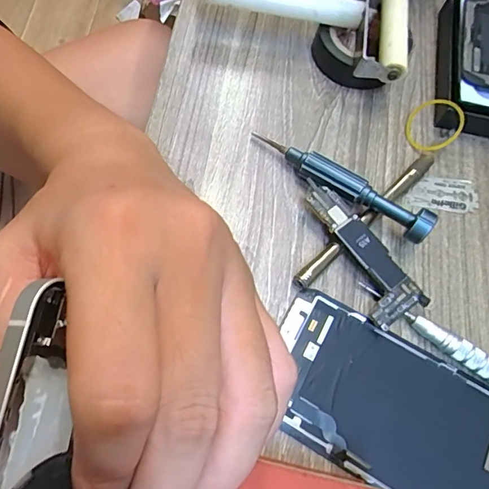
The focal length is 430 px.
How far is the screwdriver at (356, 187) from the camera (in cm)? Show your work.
Edges: (253, 133), (428, 234)
True span parallel to the image plane: about 10.9 cm
Apparent span = sqrt((428 - 253)^2 + (234 - 133)^2) = 202 px
Depth = focal length * true span / apparent span = 430 * 10.9 / 202 = 23.2 cm
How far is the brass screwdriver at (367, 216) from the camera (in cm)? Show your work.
Edges: (296, 285), (433, 154)
True span parallel to the image plane: about 10.3 cm
Apparent span = sqrt((433 - 296)^2 + (285 - 154)^2) = 190 px
Depth = focal length * true span / apparent span = 430 * 10.3 / 190 = 23.3 cm
